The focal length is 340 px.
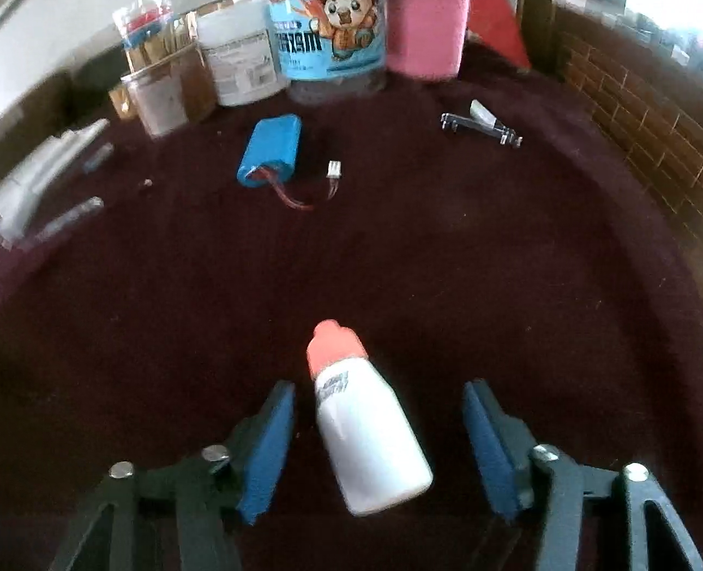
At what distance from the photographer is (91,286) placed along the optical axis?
172 millimetres

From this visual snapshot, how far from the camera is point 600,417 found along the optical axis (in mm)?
99

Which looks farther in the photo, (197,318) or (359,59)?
(359,59)

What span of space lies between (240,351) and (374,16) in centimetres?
26.2

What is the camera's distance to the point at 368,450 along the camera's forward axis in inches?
3.37

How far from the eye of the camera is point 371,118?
23.1cm

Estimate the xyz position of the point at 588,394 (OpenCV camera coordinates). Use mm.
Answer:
(95, 43, 106)

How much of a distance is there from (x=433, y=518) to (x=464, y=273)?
104mm

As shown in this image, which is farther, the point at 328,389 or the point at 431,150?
the point at 431,150

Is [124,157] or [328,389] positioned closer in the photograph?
[328,389]

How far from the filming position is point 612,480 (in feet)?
0.181

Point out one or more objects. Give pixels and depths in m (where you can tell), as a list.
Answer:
- brick ledge (674, 153)
- blue battery pack (271, 150): 0.197 m
- pink container (426, 28): 0.227 m
- orange-red cap (335, 348): 0.112 m

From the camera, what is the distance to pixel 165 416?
0.397ft

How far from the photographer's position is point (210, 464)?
69mm

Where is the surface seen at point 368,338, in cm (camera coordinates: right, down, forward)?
(0.7, 2.1, 13.3)

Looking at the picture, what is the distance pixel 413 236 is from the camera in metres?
0.161

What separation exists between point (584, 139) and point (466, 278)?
16.6 cm

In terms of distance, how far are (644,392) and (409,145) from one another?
0.197 m
